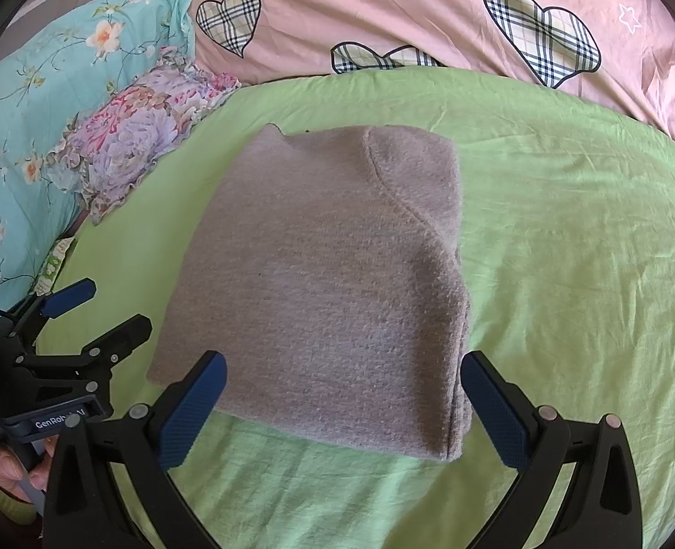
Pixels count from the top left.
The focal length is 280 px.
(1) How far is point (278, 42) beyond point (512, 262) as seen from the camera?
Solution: I'd say 18.8 centimeters.
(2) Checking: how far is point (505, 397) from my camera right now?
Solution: Maybe 7.1 centimeters.
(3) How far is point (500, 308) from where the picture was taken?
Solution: Approximately 17.5 centimeters.
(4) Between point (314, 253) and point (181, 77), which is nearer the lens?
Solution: Closer: point (314, 253)
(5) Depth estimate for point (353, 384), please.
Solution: Estimated at 13.7 centimeters.
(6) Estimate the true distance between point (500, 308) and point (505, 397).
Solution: Just about 12.4 centimeters.
